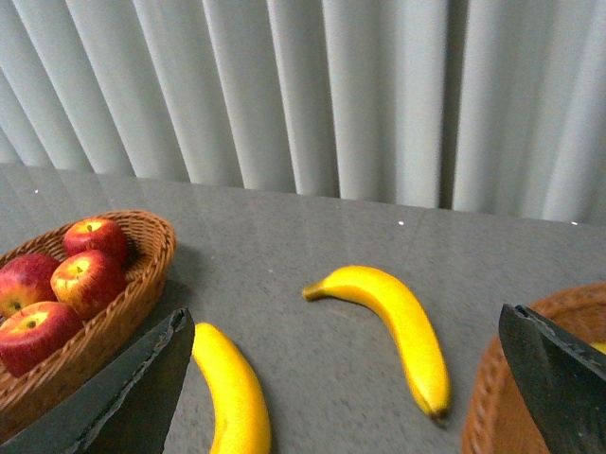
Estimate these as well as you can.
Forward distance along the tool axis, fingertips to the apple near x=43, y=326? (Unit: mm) 175 mm
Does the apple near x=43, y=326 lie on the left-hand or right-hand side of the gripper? left
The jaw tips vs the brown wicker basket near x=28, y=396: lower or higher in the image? higher
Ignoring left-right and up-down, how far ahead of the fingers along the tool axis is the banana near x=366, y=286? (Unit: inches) 8.9 in
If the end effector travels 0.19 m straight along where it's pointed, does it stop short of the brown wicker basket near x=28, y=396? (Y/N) N
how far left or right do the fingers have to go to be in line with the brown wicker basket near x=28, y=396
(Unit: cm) 21.7 cm left
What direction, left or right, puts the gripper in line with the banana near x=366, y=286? right
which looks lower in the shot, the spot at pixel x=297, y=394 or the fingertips the spot at pixel x=297, y=394
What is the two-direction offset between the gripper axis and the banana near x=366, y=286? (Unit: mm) 55 mm right / 168 mm down
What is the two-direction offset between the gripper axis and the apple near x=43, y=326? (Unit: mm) 246 mm left / 176 mm down
